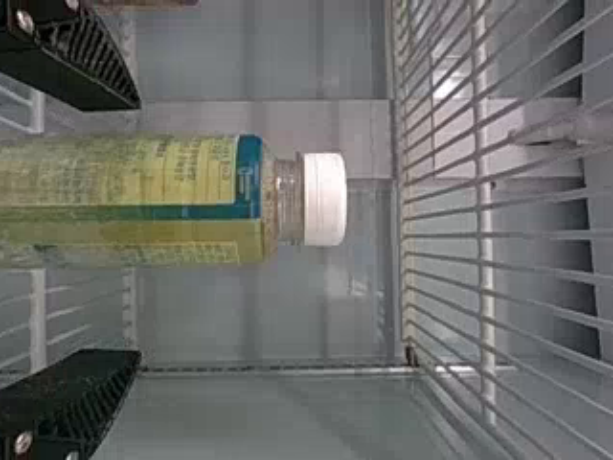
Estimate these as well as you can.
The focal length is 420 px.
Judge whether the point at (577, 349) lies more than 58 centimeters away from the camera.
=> Nope.
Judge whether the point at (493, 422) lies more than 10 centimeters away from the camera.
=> Yep.
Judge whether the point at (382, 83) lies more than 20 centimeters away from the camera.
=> Yep.
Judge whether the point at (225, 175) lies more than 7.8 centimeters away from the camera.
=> Yep.
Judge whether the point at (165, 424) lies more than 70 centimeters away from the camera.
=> Nope.
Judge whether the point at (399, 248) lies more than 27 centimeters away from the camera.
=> Yep.
